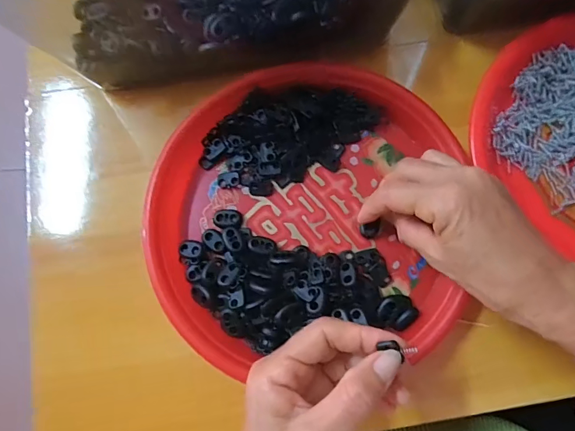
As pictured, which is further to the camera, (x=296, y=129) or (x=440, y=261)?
(x=296, y=129)

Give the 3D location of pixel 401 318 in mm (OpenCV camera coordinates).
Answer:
(84, 76, 294)

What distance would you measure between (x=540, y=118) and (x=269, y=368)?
287 millimetres

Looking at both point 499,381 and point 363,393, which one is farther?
point 499,381

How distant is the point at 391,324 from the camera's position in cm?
29.2

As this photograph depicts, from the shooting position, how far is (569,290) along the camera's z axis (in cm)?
21.4

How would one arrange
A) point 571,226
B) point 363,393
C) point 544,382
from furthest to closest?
1. point 571,226
2. point 544,382
3. point 363,393

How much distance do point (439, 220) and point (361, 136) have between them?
12.1 centimetres

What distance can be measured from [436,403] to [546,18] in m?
0.309

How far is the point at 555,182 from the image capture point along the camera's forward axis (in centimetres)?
31.1

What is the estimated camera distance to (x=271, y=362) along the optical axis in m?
0.224

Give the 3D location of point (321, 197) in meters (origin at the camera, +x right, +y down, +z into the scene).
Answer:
(0.028, -0.014, 0.324)

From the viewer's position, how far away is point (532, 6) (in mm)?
300

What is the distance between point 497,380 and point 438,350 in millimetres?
44

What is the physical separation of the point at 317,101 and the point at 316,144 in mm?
34

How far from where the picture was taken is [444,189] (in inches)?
9.14

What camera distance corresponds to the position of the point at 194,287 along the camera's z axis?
310 millimetres

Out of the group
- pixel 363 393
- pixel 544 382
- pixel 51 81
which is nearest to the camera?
pixel 363 393

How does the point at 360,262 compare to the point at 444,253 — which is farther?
the point at 360,262

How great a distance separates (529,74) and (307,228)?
22.1 cm

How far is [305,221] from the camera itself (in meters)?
0.320

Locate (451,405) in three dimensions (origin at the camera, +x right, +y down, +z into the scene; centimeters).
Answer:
(12.1, 14.0, 29.1)

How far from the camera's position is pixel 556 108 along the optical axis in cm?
31.4
